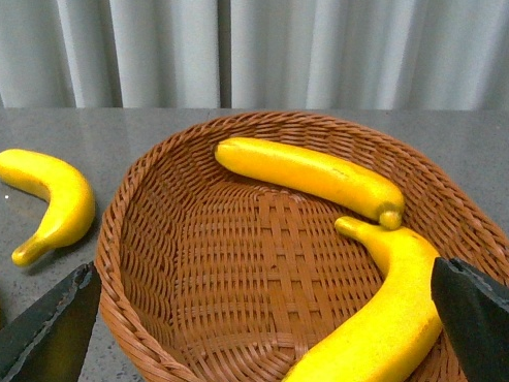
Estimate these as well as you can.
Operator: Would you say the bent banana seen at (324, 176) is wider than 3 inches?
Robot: No
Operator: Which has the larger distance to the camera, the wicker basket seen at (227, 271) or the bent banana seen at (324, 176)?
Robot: bent banana
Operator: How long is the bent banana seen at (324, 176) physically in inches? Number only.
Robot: 6.9
